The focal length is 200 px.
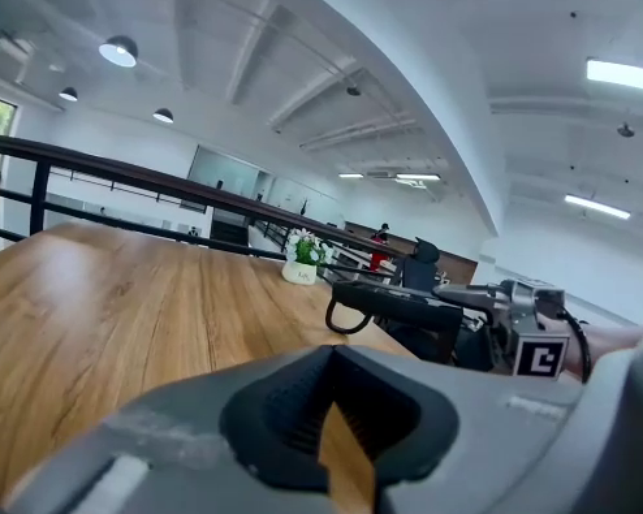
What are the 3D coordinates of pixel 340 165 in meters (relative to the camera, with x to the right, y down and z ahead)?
(0.564, -2.723, 5.498)

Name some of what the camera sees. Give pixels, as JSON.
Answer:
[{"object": "telephone", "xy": [406, 311]}]

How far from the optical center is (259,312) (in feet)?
1.474

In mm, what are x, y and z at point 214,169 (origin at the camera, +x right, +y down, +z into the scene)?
(-3205, -2558, 5106)

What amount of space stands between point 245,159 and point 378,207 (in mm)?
4106

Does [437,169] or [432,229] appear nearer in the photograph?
[437,169]

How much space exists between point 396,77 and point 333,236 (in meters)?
1.189

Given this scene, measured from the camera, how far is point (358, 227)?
5735mm

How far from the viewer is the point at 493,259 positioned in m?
3.547

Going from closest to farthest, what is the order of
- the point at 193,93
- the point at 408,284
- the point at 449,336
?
the point at 449,336, the point at 408,284, the point at 193,93

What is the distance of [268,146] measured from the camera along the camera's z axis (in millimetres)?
5202

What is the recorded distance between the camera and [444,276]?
4.321m

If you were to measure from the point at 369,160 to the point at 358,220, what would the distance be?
1758 millimetres

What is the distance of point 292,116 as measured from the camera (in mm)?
4225

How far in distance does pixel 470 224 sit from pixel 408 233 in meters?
1.568

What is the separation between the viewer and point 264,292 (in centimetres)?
56.1

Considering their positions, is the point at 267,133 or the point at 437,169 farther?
the point at 267,133

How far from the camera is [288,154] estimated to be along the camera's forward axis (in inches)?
216.82
